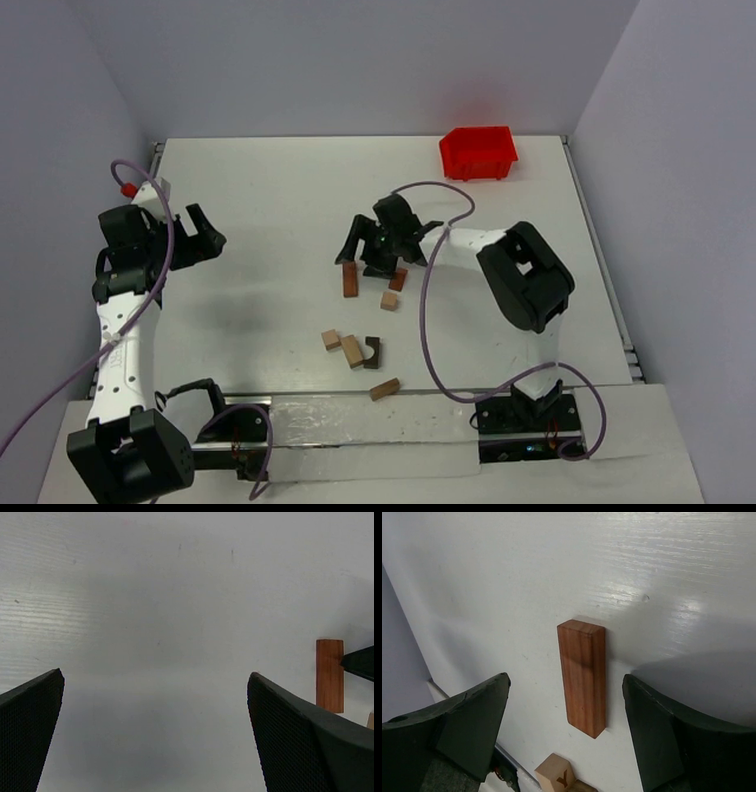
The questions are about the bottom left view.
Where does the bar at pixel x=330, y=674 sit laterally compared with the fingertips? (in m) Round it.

Right: 0.20 m.

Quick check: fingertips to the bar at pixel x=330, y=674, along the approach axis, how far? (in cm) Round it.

13 cm.

